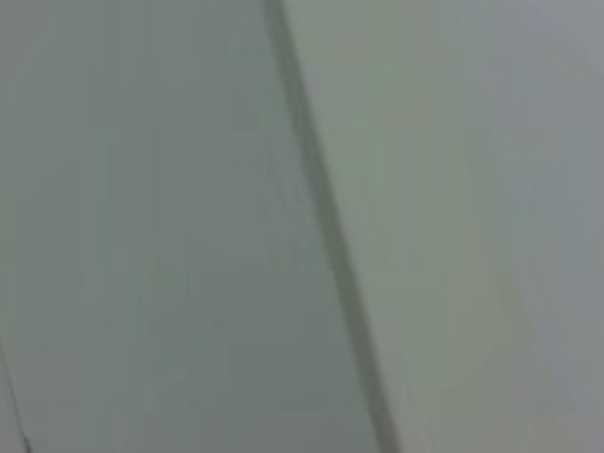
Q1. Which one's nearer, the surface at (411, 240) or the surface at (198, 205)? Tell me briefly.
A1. The surface at (411, 240), I think.

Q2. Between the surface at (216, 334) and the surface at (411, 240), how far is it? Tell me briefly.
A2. Straight line: 0.36 m.

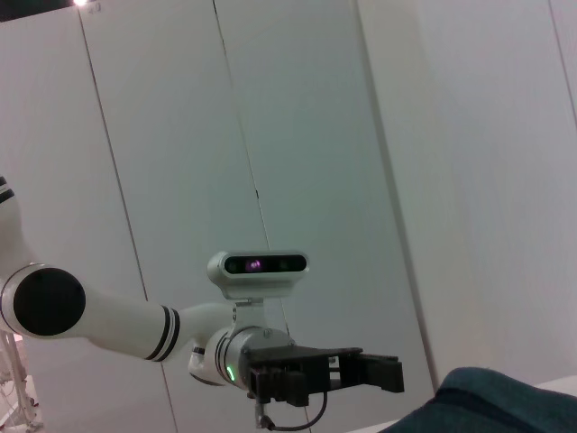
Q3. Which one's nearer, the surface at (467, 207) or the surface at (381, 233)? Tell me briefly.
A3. The surface at (467, 207), I think.

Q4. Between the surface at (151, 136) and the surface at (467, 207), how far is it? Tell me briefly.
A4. Straight line: 0.98 m.

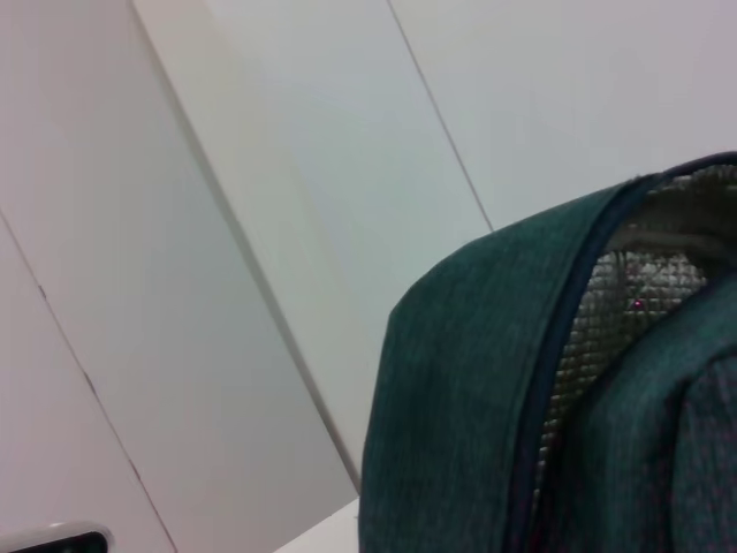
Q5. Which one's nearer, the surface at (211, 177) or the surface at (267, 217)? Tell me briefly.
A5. The surface at (267, 217), I think.

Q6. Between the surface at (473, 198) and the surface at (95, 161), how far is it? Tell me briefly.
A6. Straight line: 1.04 m.

